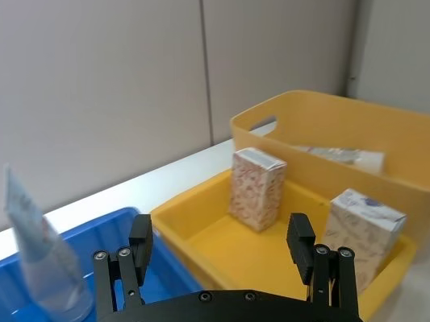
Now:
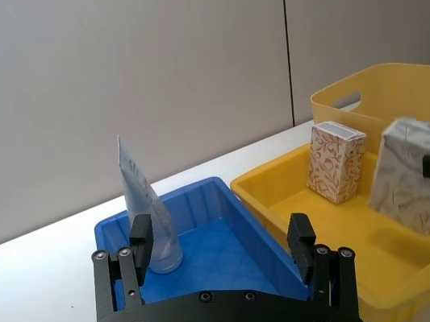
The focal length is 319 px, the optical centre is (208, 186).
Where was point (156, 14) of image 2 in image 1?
[59, 17]
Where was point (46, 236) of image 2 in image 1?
out of view
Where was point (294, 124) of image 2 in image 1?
[212, 143]
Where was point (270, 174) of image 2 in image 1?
[191, 202]
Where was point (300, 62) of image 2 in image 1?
[218, 82]
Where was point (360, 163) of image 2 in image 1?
[280, 190]
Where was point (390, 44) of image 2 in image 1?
[298, 71]
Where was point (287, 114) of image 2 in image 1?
[204, 134]
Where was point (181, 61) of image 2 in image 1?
[90, 73]
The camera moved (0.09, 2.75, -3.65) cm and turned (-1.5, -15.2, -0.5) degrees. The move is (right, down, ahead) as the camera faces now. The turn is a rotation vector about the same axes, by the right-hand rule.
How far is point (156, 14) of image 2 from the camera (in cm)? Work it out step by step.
Same point in image 1: (59, 17)
Lens distortion: small
With the camera's turn undone = (59, 17) rotated by (1.5, 15.2, 0.5) degrees = (153, 19)
Shift in y = 19 - 14 = 5 px, too small to triangulate
Estimated depth ≈ 44.9 cm
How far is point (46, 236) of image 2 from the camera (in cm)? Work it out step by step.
Same point in image 1: out of view, so can't triangulate
Estimated depth ≈ 48.0 cm
